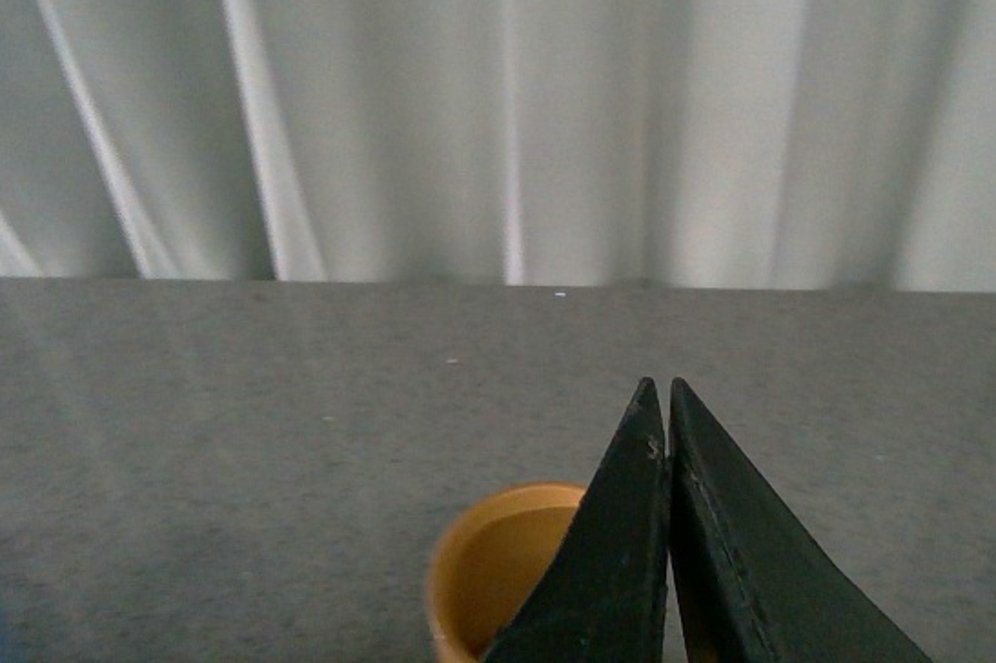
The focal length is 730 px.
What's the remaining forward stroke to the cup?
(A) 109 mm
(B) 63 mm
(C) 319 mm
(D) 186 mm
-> (A) 109 mm
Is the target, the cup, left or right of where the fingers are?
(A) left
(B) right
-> (A) left
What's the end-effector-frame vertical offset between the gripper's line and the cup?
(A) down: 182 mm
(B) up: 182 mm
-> (A) down: 182 mm
